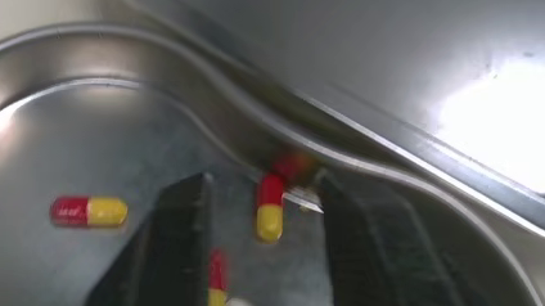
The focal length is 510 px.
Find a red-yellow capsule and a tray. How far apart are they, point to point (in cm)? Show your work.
Red-yellow capsule: pixel (270, 189), depth: about 14.7 cm
Tray: pixel (62, 109), depth: about 15.6 cm
Gap in the image plane: about 6.8 cm
Depth gap = 15.6 - 14.7 = 0.9 cm
Distance = sqrt(gap in the image plane^2 + depth gap^2) = sqrt(6.8^2 + 0.9^2) = 6.9 cm
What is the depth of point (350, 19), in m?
0.19
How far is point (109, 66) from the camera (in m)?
0.16
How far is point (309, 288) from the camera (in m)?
0.14
